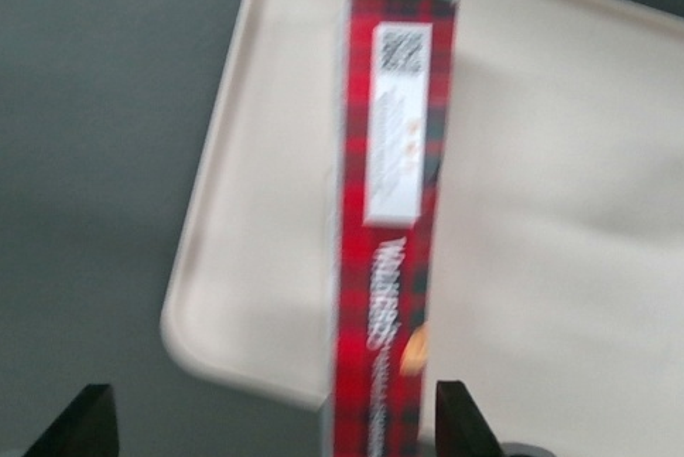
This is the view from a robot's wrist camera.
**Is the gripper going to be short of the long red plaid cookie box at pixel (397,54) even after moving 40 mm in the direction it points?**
yes

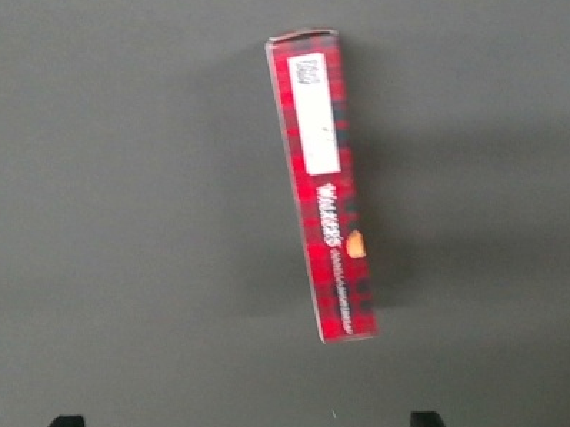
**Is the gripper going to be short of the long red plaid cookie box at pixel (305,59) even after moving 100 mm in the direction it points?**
yes

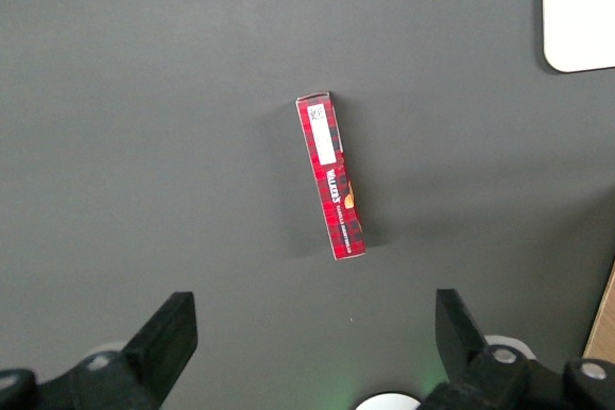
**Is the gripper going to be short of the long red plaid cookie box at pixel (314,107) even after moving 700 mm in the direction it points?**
no

